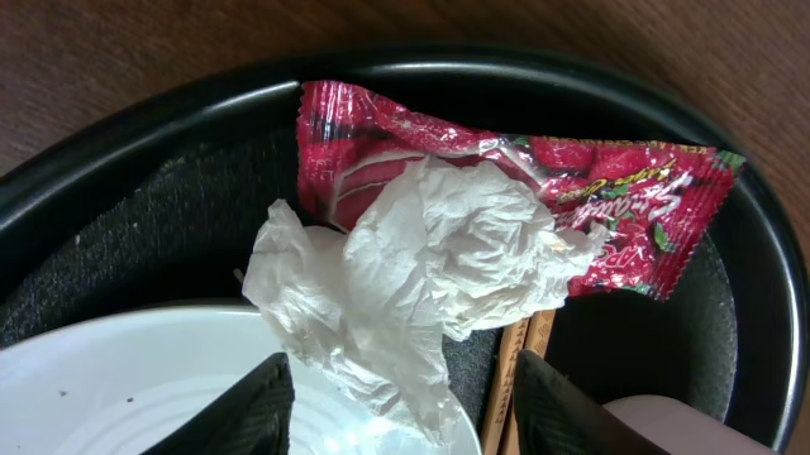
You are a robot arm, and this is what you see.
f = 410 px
In a left-right mirrored copy of this photo, which side shows the black tray at (133, 207), left or right?
right

After turning this image 90 degrees to the left, is the black tray at (133, 207) in the bottom or top half?
bottom

